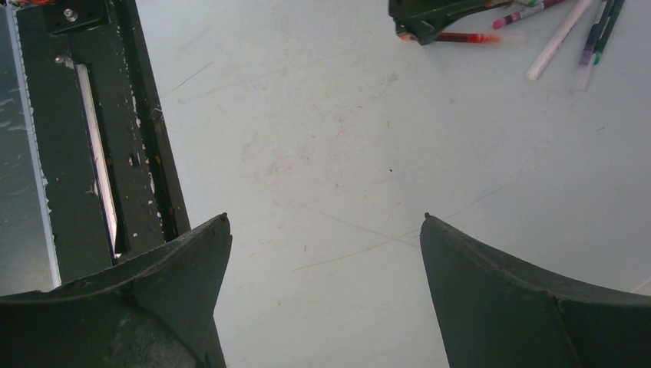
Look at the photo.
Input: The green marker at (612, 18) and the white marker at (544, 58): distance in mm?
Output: ~90 millimetres.
